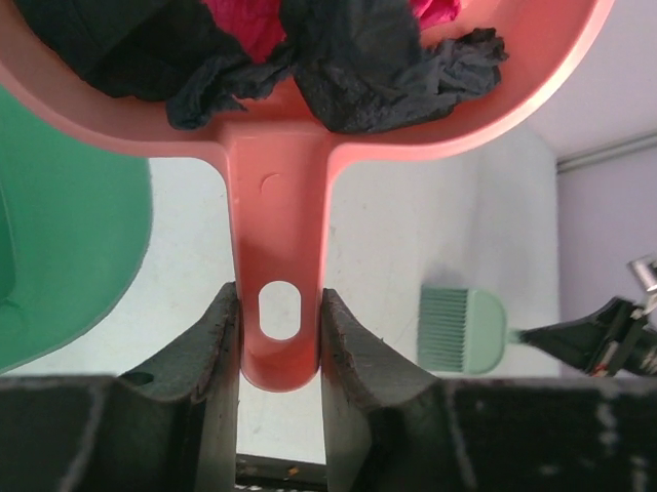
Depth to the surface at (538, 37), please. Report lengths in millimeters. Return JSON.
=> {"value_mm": 107}
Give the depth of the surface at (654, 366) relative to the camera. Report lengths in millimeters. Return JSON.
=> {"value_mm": 514}
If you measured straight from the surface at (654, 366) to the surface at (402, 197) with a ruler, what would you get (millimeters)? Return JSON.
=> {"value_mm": 353}
